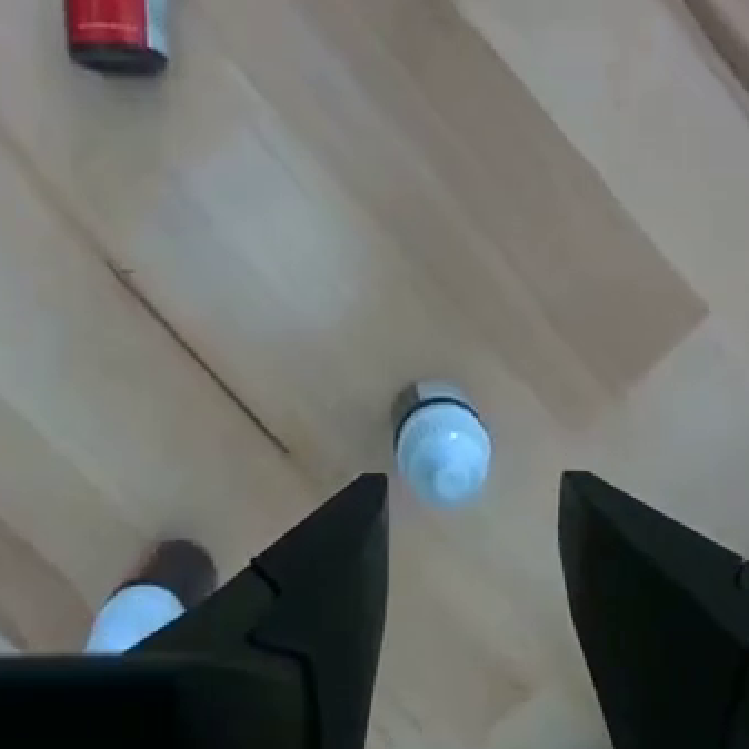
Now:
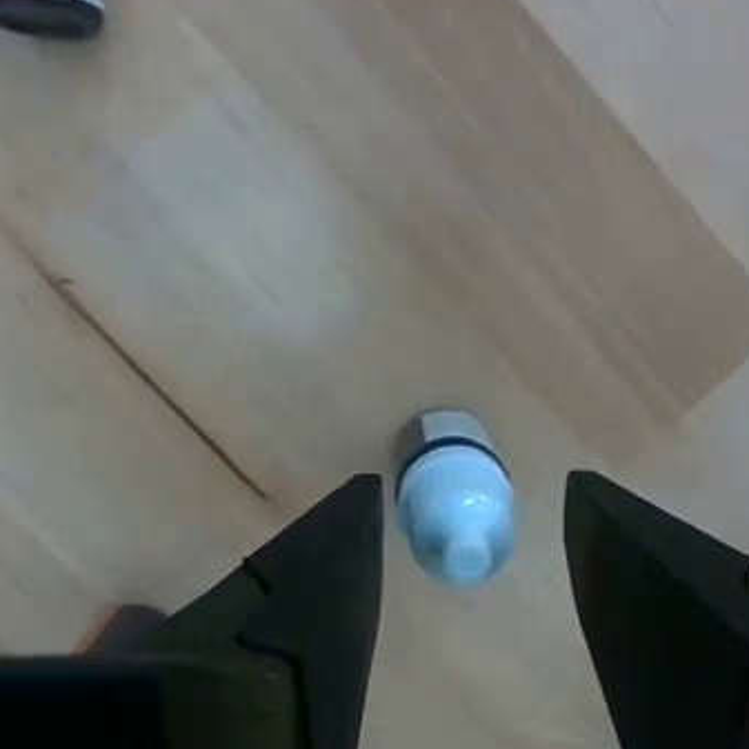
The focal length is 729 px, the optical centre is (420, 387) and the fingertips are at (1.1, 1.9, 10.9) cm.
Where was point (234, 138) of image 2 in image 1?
[269, 161]
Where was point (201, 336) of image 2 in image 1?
[237, 319]
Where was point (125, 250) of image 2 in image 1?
[177, 247]
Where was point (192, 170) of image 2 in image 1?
[234, 184]
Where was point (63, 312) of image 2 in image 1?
[123, 296]
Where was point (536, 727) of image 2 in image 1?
[506, 646]
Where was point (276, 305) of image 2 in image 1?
[299, 296]
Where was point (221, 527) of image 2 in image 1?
[249, 477]
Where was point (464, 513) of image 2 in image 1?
[450, 447]
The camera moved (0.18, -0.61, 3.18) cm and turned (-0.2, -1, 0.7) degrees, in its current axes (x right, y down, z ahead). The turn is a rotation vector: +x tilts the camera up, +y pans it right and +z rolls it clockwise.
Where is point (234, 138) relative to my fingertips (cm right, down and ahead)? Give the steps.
Match in image 1: (269, 161)
Lens distortion: small
Corrected for the turn = (269, 161) rotated by (0.2, 1, -0.7) degrees = (279, 161)
Parallax in x = 279 − 234 = 45 px
Pixels from centre = 279 − 420 = -141 px
Depth = (focal length × move right − pixels from centre × move ahead) ÷ parallax = (729 × 0.18 − (-141) × 3.18) ÷ 45 = (131.22 − (-448.38)) ÷ 45 = 579.6 ÷ 45 = 12.9 cm
Right of the camera = (x − centre x) × depth ÷ focal length = (234 − 420) × 12.9 ÷ 729 = -3.3 cm
Down from the camera = (y − centre y) × depth ÷ focal length = (138 − 387) × 12.9 ÷ 729 = -4.4 cm
From the fingertips = (right, down, depth) − fingertips = (-3.3, -4.4, 12.9) − (1.1, 1.9, 10.9) = (-4.4, -6.3, 2.0) cm
Would the fingertips close on that exact spot? no
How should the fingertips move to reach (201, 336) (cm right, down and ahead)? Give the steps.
Match in image 1: (237, 319)
Lens distortion: small
Corrected for the turn = (237, 319) rotated by (0.2, 1, -0.7) degrees = (250, 319)
Parallax in x = 250 − 201 = 49 px
Pixels from centre = 250 − 420 = -170 px
Depth = (focal length × move right − pixels from centre × move ahead) ÷ parallax = (729 × 0.18 − (-170) × 3.18) ÷ 49 = (131.22 − (-540.6)) ÷ 49 = 671.82 ÷ 49 = 13.7 cm
Right of the camera = (x − centre x) × depth ÷ focal length = (201 − 420) × 13.7 ÷ 729 = -4.1 cm
Down from the camera = (y − centre y) × depth ÷ focal length = (336 − 387) × 13.7 ÷ 729 = -1.0 cm
From the fingertips = (right, down, depth) − fingertips = (-4.1, -1.0, 13.7) − (1.1, 1.9, 10.9) = (-5.2, -2.9, 2.8) cm
Would the fingertips close on that exact spot? no
